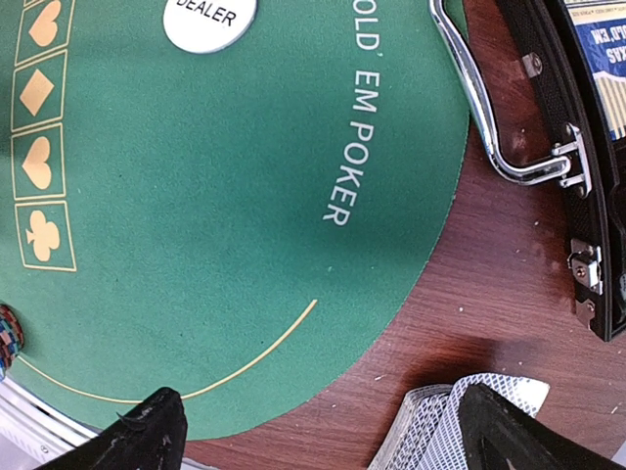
Prompt: Relative to the camera, is the point at (36, 343) farther off than the point at (145, 17)?
Response: Yes

Prompt: what's the real distance the point at (86, 365) to the point at (36, 343)
Reply in plain English.
Response: ~54 mm

Prompt: Based on this photo, what's the distance between the point at (393, 91) and the point at (145, 17)? Reply in plain English.
Response: My estimate is 132 mm.

Prompt: Find the depth of the point at (440, 256). Reply in plain English.
Response: Around 152 mm.

Prompt: How much deeper does the point at (86, 365) sit in the image than the point at (483, 244)? Reply in plain English.
Response: By about 28 mm.

